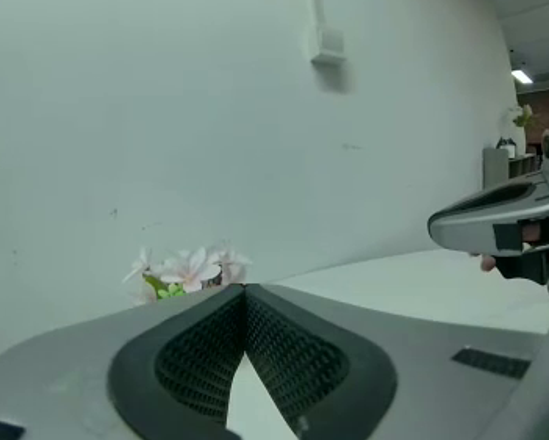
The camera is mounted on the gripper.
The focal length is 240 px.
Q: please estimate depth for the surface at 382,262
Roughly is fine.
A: Roughly 0.65m from the viewpoint.
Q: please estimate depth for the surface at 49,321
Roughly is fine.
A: Roughly 0.38m from the viewpoint.
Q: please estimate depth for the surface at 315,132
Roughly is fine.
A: Roughly 0.55m from the viewpoint.
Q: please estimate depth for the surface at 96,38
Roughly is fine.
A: Roughly 0.29m from the viewpoint.
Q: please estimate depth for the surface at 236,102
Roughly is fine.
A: Roughly 0.45m from the viewpoint.
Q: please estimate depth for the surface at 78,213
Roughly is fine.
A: Roughly 0.37m from the viewpoint.
